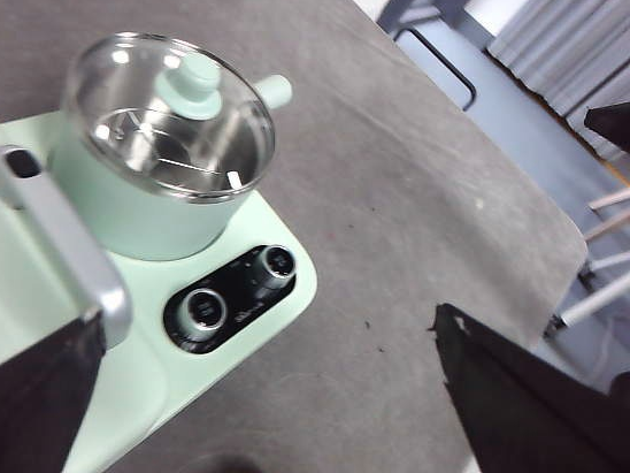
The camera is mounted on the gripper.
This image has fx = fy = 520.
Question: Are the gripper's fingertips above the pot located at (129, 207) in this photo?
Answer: no

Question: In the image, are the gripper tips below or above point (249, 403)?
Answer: above

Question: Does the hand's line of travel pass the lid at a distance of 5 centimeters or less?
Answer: no

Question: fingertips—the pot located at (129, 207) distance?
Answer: 24.8 centimeters

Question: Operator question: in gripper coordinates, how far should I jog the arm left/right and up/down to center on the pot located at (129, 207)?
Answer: 9.6 centimeters to the left and 5.9 centimeters down

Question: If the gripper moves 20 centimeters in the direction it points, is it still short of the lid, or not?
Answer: yes

